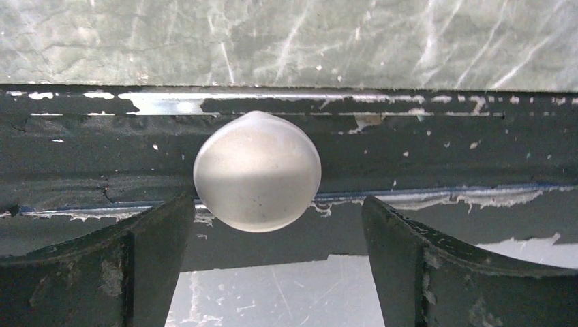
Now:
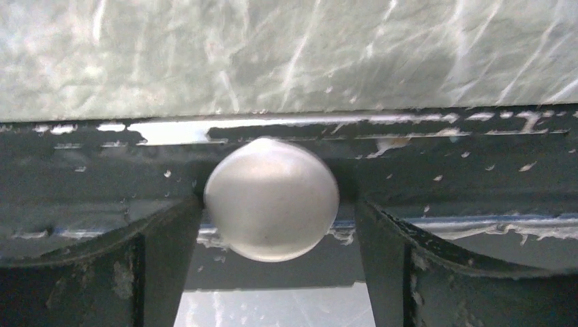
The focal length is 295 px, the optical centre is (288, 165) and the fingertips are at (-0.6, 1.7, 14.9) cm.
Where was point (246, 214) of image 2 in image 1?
[235, 189]
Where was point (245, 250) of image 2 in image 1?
[231, 225]
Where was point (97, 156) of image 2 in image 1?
[79, 125]
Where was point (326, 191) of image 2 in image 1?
[313, 165]
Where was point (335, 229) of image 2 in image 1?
[317, 202]
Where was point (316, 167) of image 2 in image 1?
[305, 142]
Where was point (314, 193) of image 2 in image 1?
[303, 168]
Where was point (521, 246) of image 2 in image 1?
[468, 214]
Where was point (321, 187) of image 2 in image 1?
[309, 162]
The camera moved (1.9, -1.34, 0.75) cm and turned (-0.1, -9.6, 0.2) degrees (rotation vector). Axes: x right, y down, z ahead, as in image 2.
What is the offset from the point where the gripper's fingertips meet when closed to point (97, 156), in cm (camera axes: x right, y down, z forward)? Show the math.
In image 1: (79, 125)
Lens distortion: small
Without the rotation = (79, 125) rotated by (0.1, 9.6, -0.2) degrees = (146, 129)
Disparity in x = 146 - 97 = 49 px
Pixels from centre = 146 - 288 = -142 px
Depth = (focal length * move right - pixels from centre * move ahead) / disparity = (295 * 1.9 - (-142) * 0.75) / 49 = (560.5 - (-106.5)) / 49 = 667 / 49 = 13.6 cm
Right of the camera = (x - centre x) * depth / focal length = (97 - 288) * 13.6 / 295 = -8.8 cm
Down from the camera = (y - centre y) * depth / focal length = (156 - 165) * 13.6 / 295 = -0.4 cm
From the fingertips = (right, down, depth) - fingertips = (-8.8, -0.4, 13.6) - (-0.6, 1.7, 14.9) = (-8.2, -2.1, -1.3) cm
Between the fingers? no
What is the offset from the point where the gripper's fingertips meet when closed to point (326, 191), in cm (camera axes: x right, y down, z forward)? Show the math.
In image 1: (313, 165)
Lens distortion: small
Without the rotation = (313, 165) rotated by (0.1, 9.6, -0.2) degrees = (364, 164)
Disparity in x = 364 - 326 = 38 px
Pixels from centre = 364 - 288 = 76 px
Depth = (focal length * move right - pixels from centre * move ahead) / disparity = (295 * 1.9 - 76 * 0.75) / 38 = (560.5 - 57) / 38 = 503.5 / 38 = 13.2 cm
Right of the camera = (x - centre x) * depth / focal length = (326 - 288) * 13.2 / 295 = 1.7 cm
Down from the camera = (y - centre y) * depth / focal length = (191 - 165) * 13.2 / 295 = 1.2 cm
From the fingertips = (right, down, depth) - fingertips = (1.7, 1.2, 13.2) - (-0.6, 1.7, 14.9) = (2.3, -0.5, -1.7) cm
Between the fingers? maybe
